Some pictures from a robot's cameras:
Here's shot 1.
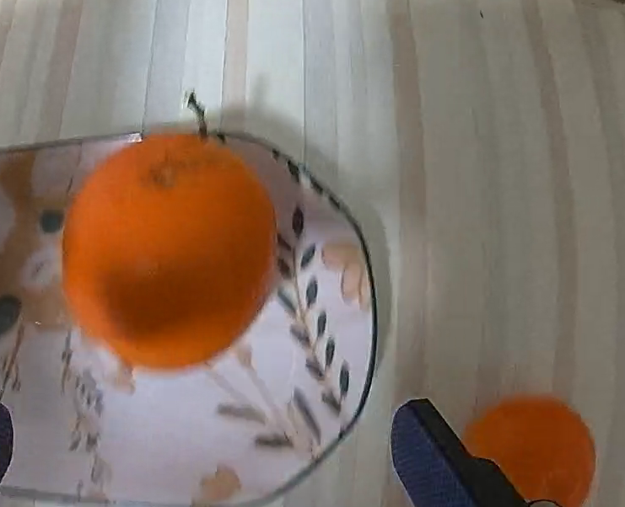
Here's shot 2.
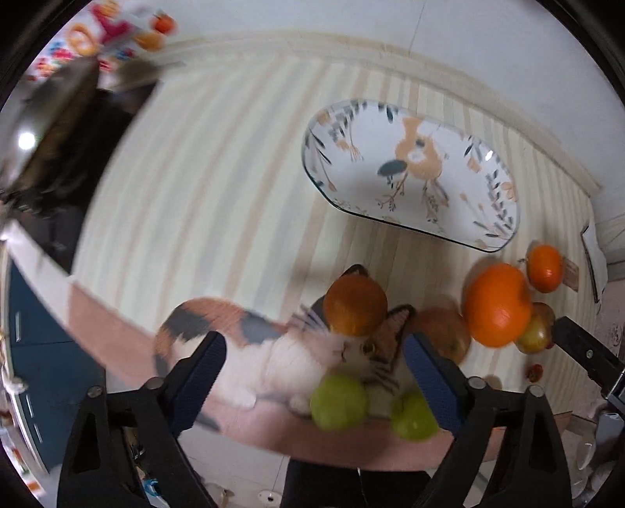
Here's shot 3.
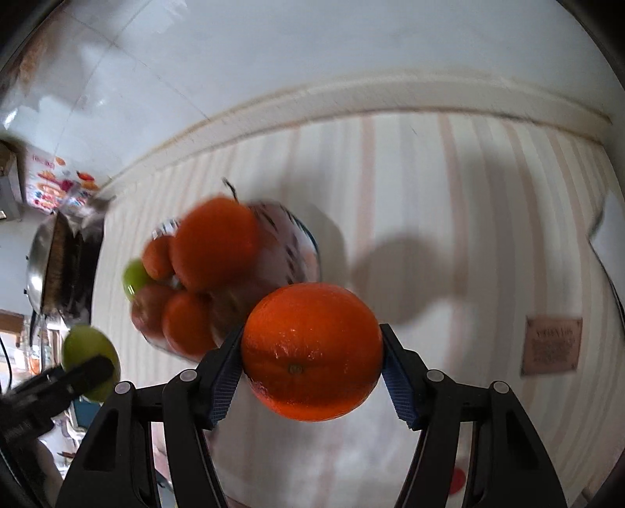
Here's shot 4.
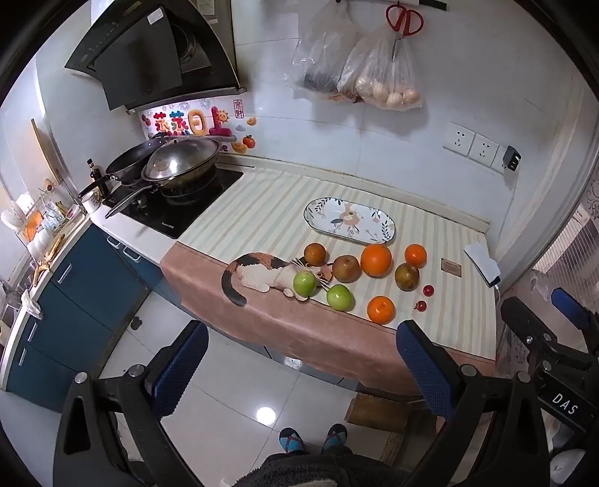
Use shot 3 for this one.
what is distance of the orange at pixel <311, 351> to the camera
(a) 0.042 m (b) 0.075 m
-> b
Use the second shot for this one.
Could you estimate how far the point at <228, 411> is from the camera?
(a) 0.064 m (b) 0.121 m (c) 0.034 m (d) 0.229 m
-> d
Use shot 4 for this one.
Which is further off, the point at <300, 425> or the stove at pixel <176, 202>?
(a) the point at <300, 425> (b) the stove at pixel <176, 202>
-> a
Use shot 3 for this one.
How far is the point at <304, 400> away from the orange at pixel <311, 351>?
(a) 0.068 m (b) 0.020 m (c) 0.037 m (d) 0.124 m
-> b
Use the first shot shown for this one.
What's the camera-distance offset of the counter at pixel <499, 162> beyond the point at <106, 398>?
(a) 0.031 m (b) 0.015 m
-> a
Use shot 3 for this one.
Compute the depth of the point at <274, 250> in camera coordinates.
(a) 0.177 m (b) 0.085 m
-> a
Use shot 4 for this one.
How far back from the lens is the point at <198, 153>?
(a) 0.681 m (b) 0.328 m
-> a
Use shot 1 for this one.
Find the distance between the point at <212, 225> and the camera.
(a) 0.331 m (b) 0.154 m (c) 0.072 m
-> b
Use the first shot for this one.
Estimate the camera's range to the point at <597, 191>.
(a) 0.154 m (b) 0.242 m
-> b
